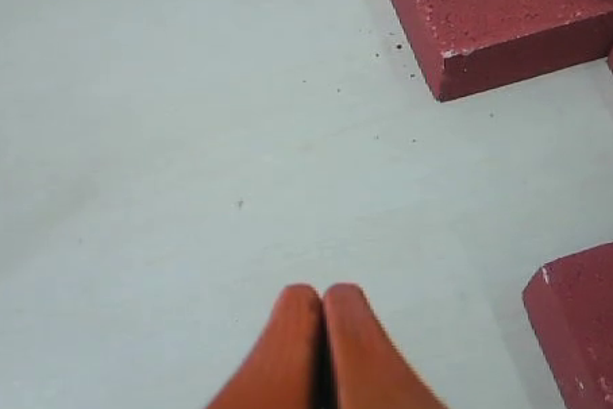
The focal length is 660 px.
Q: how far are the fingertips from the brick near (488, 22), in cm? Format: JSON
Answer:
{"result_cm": 30}
